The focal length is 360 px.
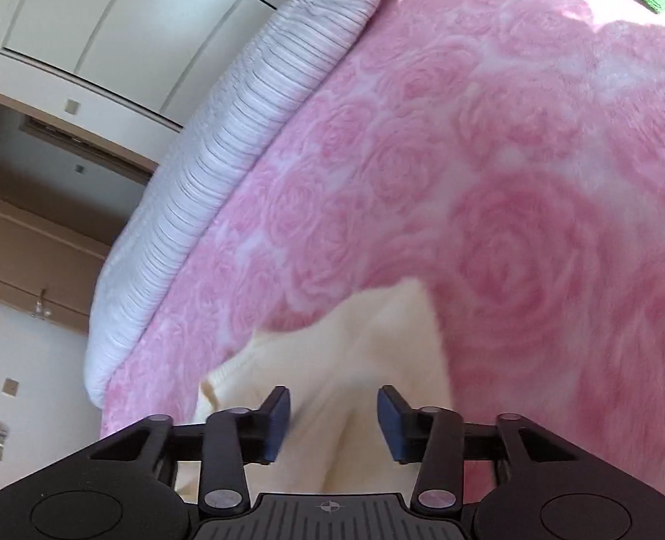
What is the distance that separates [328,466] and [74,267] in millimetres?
2525

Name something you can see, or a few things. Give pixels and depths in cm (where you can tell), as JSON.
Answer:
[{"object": "pink rose-patterned plush blanket", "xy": [501, 174], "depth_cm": 23.5}, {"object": "cream-white soft knit garment", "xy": [370, 340]}]

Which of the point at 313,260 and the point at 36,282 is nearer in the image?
the point at 313,260

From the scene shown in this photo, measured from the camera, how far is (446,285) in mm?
238

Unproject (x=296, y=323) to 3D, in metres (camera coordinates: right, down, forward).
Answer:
(-0.036, 0.054, 0.363)

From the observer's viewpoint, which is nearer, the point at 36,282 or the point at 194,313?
the point at 194,313

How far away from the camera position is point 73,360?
1793mm

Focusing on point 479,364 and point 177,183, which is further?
point 177,183

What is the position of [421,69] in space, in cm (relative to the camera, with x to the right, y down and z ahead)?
(10.1, -23.2, 36.3)

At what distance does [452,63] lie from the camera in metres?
0.327

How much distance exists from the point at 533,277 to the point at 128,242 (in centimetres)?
100.5

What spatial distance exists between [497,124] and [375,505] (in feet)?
0.935

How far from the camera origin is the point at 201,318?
22.85 inches

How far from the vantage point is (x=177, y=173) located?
0.682 m

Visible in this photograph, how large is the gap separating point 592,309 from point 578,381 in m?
0.038

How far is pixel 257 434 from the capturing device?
91 mm

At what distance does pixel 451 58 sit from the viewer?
33.0 cm

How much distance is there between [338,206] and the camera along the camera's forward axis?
1.268 ft
